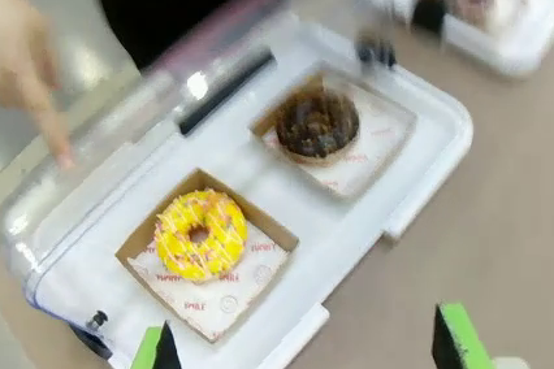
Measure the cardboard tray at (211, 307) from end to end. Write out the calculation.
Physical size: about 14.3 cm
Opposite edges: (155, 208), (261, 297)
Size in the image = sqrt((261 - 155)^2 + (297 - 208)^2) = 138 px
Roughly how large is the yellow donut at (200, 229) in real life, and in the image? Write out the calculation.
Physical size: about 9.4 cm
Opposite edges: (159, 255), (243, 213)
Size in the image = sqrt((243 - 159)^2 + (255 - 213)^2) = 94 px
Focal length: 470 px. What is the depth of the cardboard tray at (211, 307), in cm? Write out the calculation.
Distance from the camera = focal length * physical size / size in the image = 470 * 14.3 / 138 = 48.7 cm
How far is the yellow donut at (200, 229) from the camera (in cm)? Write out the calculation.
Distance from the camera = focal length * physical size / size in the image = 470 * 9.4 / 94 = 47.0 cm
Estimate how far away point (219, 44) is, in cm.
37.8
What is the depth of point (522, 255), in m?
0.453
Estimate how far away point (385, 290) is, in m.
0.451
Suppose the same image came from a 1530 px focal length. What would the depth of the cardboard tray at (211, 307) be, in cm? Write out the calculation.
Distance from the camera = focal length * physical size / size in the image = 1530 * 14.3 / 138 = 158.5 cm
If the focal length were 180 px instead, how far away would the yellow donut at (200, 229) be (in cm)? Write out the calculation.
Distance from the camera = focal length * physical size / size in the image = 180 * 9.4 / 94 = 18.0 cm
